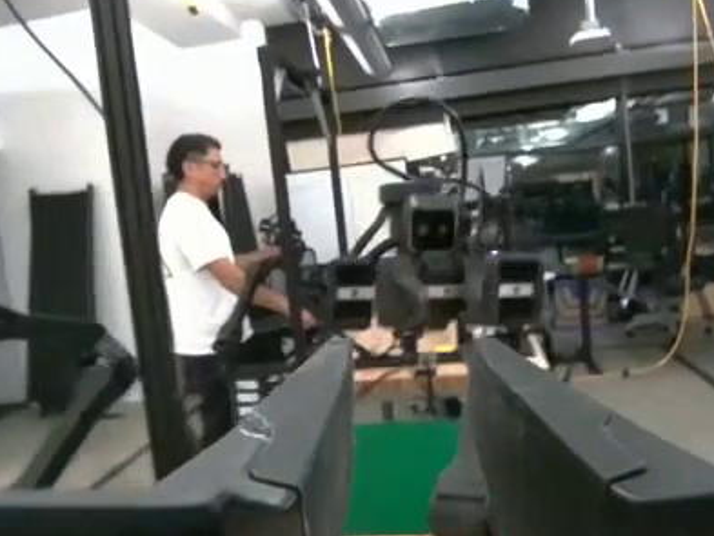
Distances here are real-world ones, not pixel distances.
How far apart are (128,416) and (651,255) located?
418.8 cm

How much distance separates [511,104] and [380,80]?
1067 millimetres

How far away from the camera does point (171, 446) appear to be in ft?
2.372

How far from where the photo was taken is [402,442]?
1.625 m

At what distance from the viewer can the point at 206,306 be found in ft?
7.324

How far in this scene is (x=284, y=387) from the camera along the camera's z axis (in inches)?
3.27

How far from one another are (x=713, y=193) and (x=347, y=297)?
15.733ft

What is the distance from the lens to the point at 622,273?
4404mm

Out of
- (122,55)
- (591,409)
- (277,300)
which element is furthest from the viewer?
(277,300)

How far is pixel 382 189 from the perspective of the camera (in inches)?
22.80

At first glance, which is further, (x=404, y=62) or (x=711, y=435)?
(x=404, y=62)

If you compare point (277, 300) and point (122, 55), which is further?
point (277, 300)

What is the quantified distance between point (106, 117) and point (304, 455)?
0.712m

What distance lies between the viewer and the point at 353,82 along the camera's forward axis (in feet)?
15.916

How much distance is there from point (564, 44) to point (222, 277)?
3.525 m

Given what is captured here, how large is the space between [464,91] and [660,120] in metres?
1.507

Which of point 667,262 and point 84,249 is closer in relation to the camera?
point 667,262

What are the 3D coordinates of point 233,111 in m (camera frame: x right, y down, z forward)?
(-0.967, -1.226, 4.650)

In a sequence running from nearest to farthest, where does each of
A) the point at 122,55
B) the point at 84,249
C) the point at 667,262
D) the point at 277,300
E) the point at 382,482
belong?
the point at 122,55, the point at 382,482, the point at 277,300, the point at 667,262, the point at 84,249

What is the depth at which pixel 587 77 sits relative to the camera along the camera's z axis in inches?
176.18

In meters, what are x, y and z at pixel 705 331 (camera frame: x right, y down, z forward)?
(2.759, 0.503, 4.581)

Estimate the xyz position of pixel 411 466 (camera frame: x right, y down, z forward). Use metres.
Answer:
(0.146, 0.530, 1.573)

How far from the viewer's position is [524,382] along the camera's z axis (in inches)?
3.35
